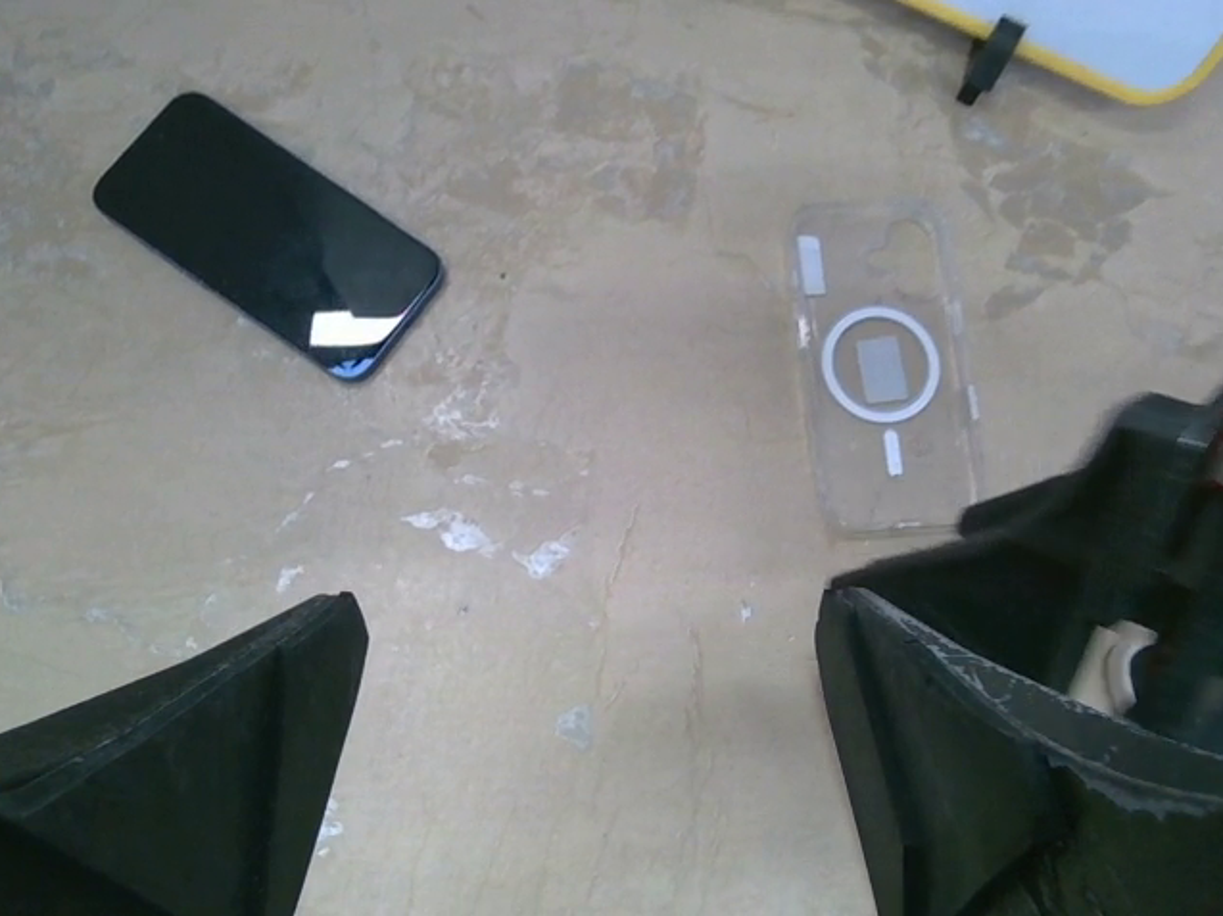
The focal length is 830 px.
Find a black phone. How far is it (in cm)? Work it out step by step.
Position in the image: (208, 191)
Endpoints: (136, 140), (405, 329)
Size in the image = √((405 − 136)² + (329 − 140)²) = 329 px
Physical size ≈ 15.0 cm
Distance from the camera = focal length × physical size ÷ size in the image = 830 × 15.0 ÷ 329 = 37.8 cm
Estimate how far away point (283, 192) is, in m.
0.36
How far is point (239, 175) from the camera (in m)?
0.36
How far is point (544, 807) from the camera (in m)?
0.33
